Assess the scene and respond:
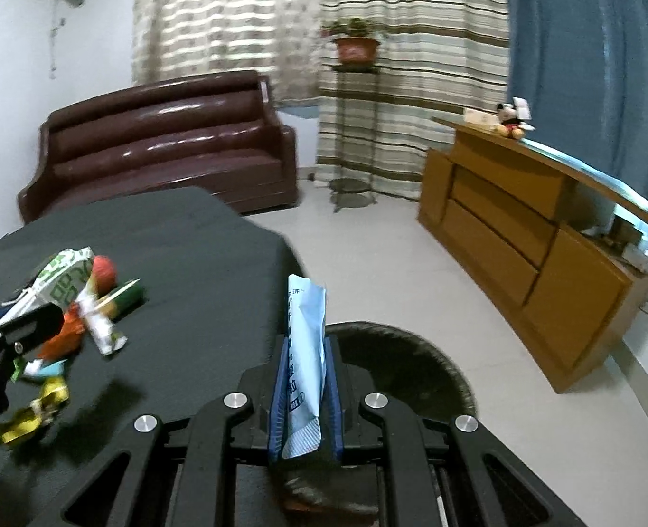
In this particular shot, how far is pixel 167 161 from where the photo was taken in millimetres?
1715

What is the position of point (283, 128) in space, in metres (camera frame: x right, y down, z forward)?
(-0.235, -0.808, 1.608)

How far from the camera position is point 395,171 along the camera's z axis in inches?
75.94

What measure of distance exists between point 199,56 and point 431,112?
1.702 metres

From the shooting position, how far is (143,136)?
1.652 m

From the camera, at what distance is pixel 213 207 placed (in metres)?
0.478

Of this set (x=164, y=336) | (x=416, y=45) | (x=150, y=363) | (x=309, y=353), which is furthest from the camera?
(x=416, y=45)

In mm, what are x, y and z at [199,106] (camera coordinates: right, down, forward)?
(-867, -1123, 1733)

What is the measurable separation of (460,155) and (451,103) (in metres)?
0.657

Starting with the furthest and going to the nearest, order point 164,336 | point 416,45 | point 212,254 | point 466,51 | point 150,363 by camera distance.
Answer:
point 416,45
point 466,51
point 212,254
point 164,336
point 150,363

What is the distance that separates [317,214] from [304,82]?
106.8 centimetres

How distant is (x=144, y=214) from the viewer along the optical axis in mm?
437

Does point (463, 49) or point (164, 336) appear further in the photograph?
point (463, 49)

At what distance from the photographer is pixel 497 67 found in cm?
124.6

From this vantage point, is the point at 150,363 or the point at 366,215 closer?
the point at 150,363

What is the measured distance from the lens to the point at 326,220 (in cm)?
173.1

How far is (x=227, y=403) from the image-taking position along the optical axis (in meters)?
0.071

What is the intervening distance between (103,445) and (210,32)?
2413 mm

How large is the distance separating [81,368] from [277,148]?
1732mm

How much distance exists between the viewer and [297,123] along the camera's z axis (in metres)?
2.084

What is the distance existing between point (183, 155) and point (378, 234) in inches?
54.66

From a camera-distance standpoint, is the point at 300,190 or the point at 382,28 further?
the point at 300,190

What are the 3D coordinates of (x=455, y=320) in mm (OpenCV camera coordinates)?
(506, 216, 1035)
